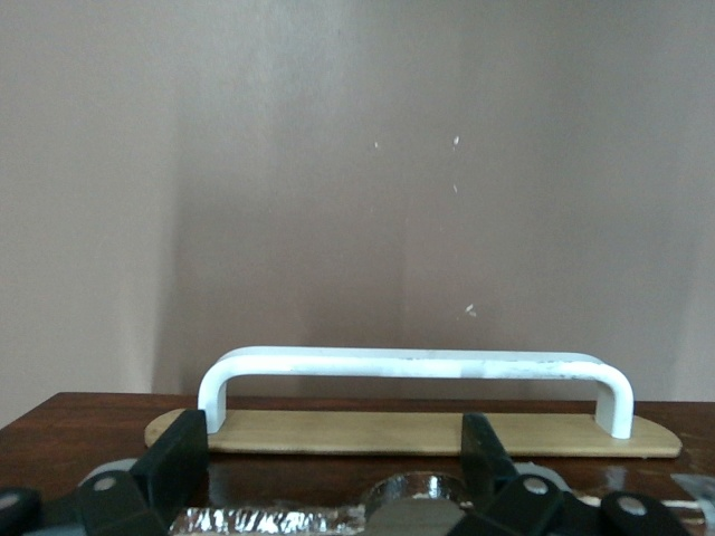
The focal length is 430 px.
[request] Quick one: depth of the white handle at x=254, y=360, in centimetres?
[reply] approximately 16.6 centimetres
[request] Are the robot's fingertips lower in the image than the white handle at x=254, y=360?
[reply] yes
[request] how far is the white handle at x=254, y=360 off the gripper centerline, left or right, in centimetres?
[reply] left: 3.1 centimetres
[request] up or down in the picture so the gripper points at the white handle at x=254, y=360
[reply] up
